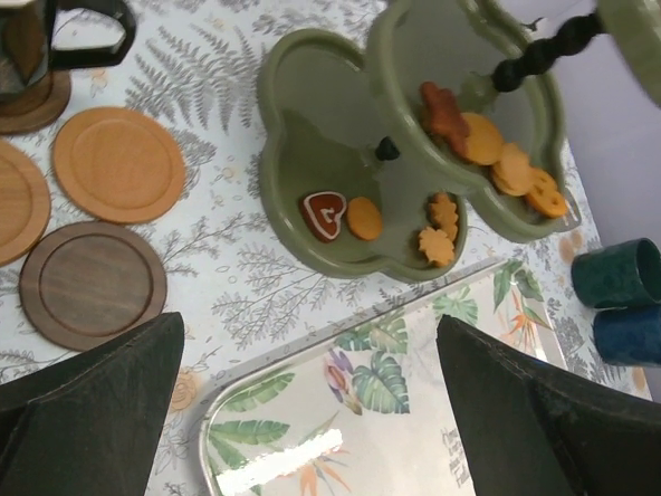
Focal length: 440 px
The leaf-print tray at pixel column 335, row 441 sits 247 mm from the gripper's fingertips.
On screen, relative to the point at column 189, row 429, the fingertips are higher.
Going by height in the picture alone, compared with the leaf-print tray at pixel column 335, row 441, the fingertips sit higher.
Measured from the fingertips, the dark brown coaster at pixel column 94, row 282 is 205 mm away.
